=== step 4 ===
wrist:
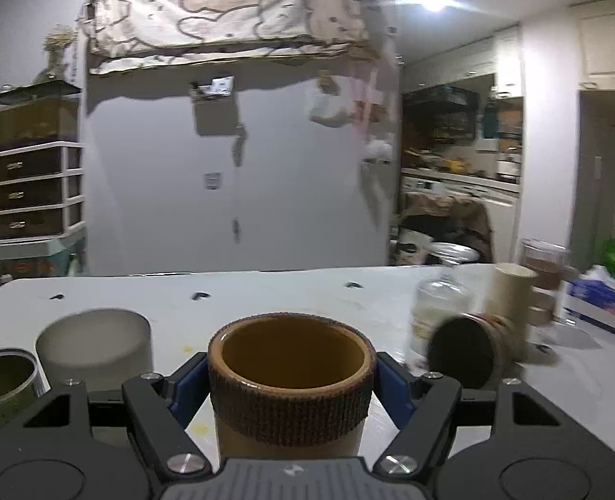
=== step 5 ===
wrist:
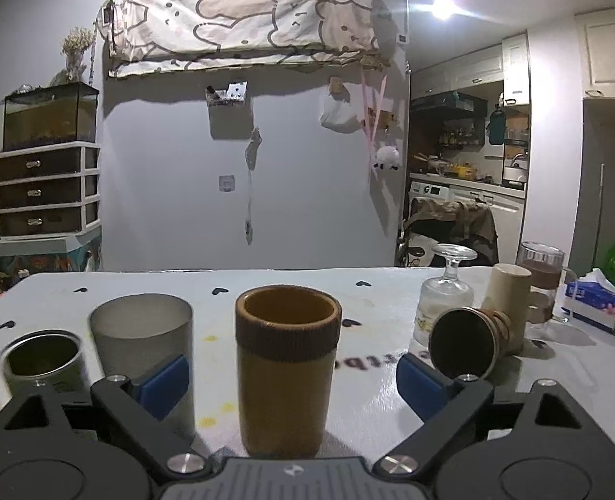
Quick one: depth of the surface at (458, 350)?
37.2 centimetres
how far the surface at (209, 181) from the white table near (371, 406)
106.9 centimetres
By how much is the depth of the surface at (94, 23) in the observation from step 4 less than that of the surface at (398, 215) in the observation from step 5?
49.4 centimetres
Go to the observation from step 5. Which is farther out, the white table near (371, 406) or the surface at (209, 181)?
The surface at (209, 181)
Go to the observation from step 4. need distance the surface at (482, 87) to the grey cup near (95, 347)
310.6 centimetres
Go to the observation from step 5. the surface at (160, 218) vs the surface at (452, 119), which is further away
The surface at (452, 119)
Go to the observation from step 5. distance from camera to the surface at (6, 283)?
84.7 centimetres
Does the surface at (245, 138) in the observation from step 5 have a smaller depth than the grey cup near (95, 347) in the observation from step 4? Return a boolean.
False
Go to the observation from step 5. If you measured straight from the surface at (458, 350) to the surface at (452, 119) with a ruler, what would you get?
345.8 centimetres
